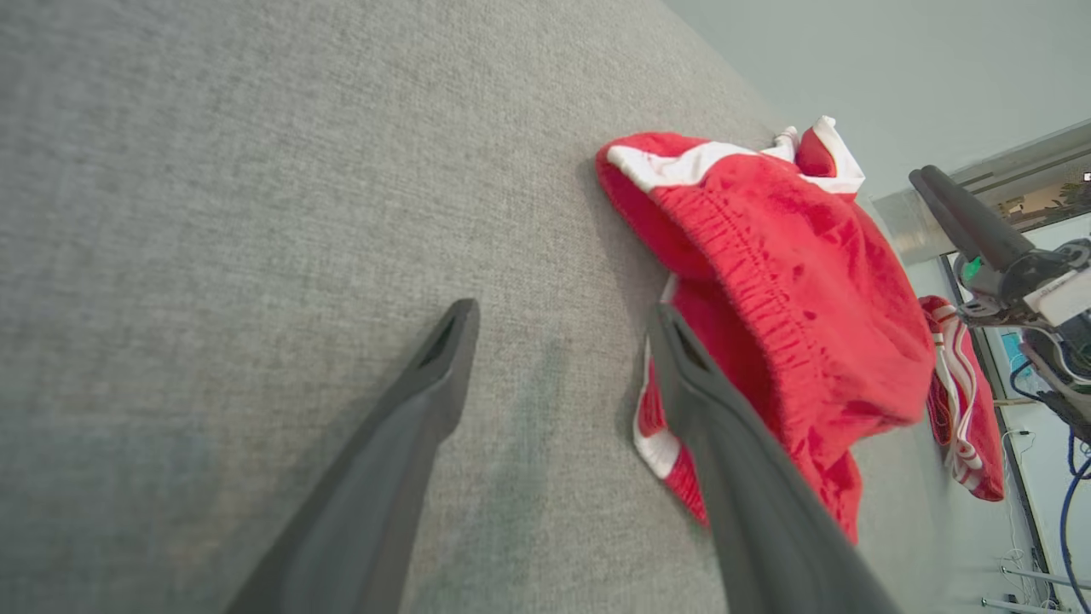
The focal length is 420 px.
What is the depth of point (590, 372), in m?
0.127
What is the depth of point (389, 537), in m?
0.061
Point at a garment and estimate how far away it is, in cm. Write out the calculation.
Pixel: (960, 395)
Endpoints: (939, 296), (978, 497)
Span in the image = sqrt((978 - 939)**2 + (497 - 296)**2) = 205 px
Actual span ~ 18.2 cm
Distance = focal length * actual span / span in the image = 420 * 18.2 / 205 = 37.3 cm
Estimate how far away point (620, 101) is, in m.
0.179
